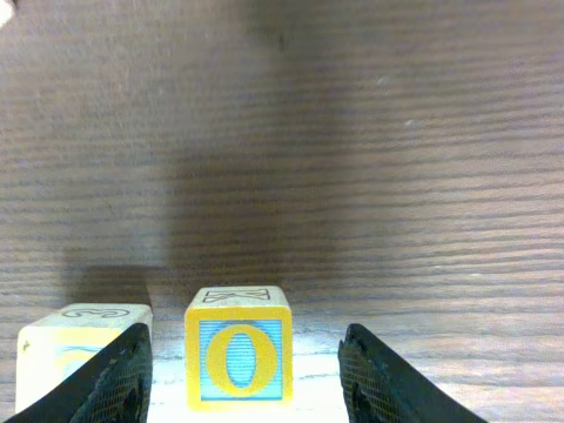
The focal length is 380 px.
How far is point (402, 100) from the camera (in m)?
0.135
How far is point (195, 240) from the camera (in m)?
0.135
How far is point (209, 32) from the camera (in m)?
0.135
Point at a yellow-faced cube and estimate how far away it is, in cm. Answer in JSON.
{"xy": [237, 317], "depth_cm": 10.1}
